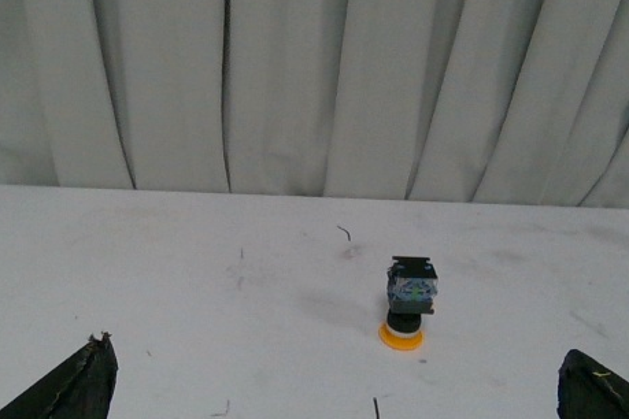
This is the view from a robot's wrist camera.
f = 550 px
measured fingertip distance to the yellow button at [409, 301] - 361mm
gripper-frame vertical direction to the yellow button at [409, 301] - down
